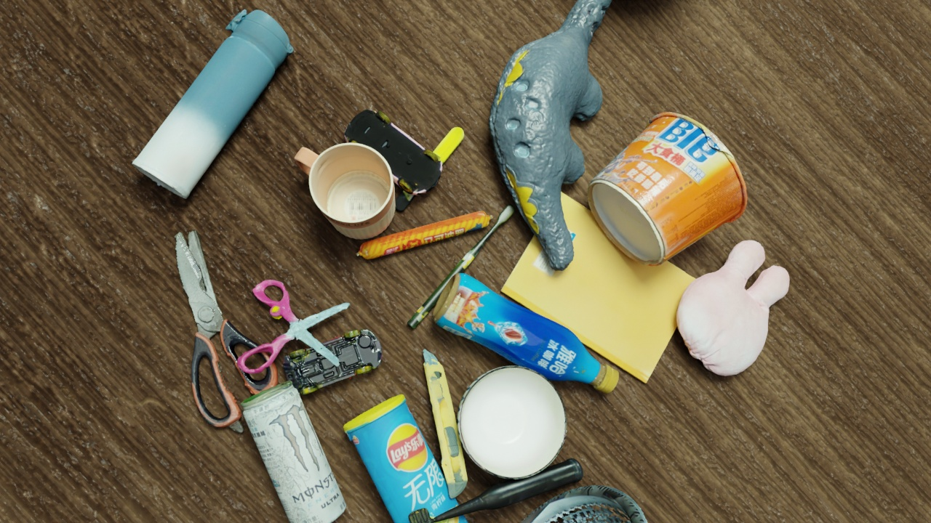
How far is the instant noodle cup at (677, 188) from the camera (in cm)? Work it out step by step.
Endpoints: (615, 246), (721, 141)
Physical size ≈ 16.7 cm
Apparent size = √((721 − 615)² + (246 − 141)²) = 149 px
Focal length ≈ 670 px
Depth = focal length × physical size ÷ apparent size = 670 × 16.7 ÷ 149 = 75.1 cm
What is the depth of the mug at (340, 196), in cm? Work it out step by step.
Endpoints: (299, 150), (387, 227)
Physical size ≈ 12.5 cm
Apparent size = √((387 − 299)² + (227 − 150)²) = 117 px
Depth = focal length × physical size ÷ apparent size = 670 × 12.5 ÷ 117 = 71.6 cm
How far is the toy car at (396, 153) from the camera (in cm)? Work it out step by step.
Endpoints: (353, 117), (435, 186)
Physical size ≈ 12.2 cm
Apparent size = √((435 − 353)² + (186 − 117)²) = 107 px
Depth = focal length × physical size ÷ apparent size = 670 × 12.2 ÷ 107 = 76.4 cm
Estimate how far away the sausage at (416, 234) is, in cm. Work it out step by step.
Endpoints: (357, 253), (490, 216)
Physical size ≈ 15.9 cm
Apparent size = √((490 − 357)² + (253 − 216)²) = 138 px
Depth = focal length × physical size ÷ apparent size = 670 × 15.9 ÷ 138 = 77.2 cm
